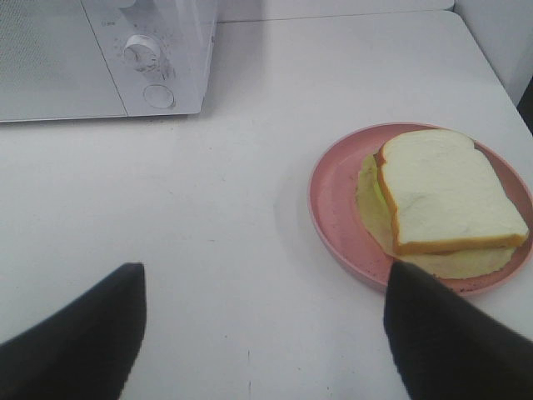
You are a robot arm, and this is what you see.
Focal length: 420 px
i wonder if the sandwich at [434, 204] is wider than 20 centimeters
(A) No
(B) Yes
(A) No
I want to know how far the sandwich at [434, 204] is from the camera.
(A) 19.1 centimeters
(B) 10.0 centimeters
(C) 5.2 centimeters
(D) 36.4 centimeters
(D) 36.4 centimeters
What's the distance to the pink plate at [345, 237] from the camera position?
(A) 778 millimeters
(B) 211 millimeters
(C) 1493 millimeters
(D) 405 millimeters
(D) 405 millimeters
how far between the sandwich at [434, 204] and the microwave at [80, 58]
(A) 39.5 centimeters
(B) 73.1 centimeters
(A) 39.5 centimeters
